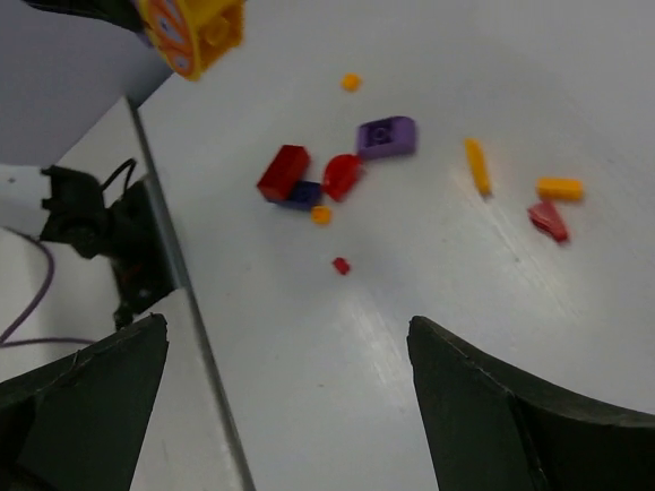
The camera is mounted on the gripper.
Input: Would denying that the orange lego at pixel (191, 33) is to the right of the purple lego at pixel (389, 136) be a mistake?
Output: no
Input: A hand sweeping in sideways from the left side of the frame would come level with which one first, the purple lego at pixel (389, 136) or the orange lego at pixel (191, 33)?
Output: the orange lego
